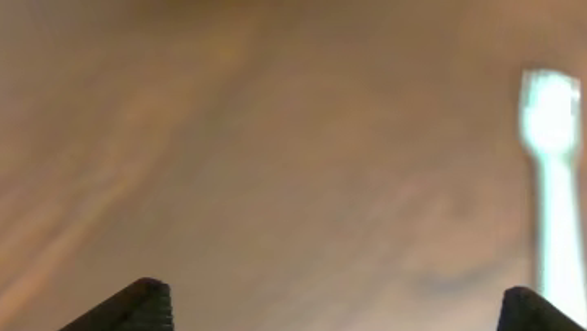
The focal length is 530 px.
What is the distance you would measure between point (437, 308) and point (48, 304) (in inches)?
10.05

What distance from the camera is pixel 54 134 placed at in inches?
14.71

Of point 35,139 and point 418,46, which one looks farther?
point 35,139

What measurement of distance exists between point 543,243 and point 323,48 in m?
0.188

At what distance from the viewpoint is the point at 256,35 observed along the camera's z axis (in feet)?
1.170

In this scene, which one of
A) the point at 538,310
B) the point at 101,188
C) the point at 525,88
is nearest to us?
the point at 538,310

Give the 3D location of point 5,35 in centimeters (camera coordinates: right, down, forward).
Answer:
(-20.3, -9.3, 38.3)

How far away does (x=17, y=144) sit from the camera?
377 millimetres

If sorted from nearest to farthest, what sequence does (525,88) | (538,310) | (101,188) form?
(538,310)
(525,88)
(101,188)

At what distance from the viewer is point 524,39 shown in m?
0.331

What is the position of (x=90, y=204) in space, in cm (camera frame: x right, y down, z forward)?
(-13.5, 2.6, 36.7)

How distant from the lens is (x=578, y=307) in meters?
0.317

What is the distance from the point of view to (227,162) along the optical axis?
35.5 cm

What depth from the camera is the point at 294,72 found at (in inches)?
13.84

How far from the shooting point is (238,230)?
1.154 feet

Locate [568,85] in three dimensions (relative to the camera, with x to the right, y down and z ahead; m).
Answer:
(0.176, -0.051, 0.324)

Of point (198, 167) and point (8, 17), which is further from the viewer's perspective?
point (8, 17)

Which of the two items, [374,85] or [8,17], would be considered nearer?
[374,85]

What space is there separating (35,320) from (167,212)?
0.372 feet

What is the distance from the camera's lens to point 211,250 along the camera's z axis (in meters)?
0.354

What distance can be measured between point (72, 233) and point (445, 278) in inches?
9.73

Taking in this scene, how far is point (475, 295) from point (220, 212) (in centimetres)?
17.0

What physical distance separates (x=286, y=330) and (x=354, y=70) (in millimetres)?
173
